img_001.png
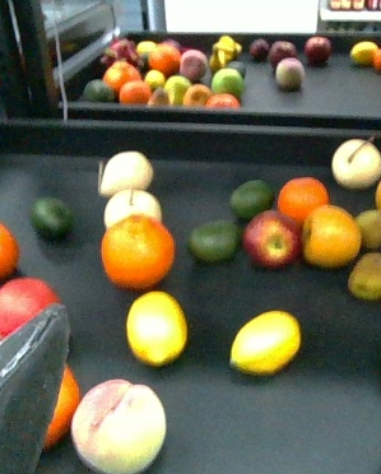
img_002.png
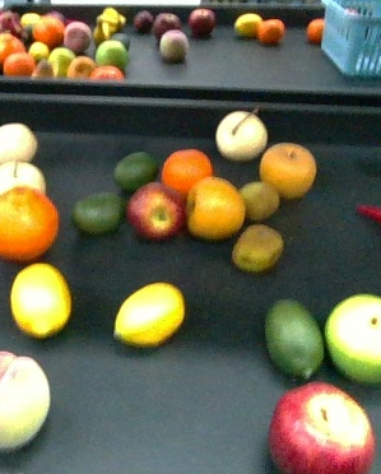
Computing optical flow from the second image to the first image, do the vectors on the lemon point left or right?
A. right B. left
A
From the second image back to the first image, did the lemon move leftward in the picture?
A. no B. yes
A
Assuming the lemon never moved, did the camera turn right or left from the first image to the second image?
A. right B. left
A
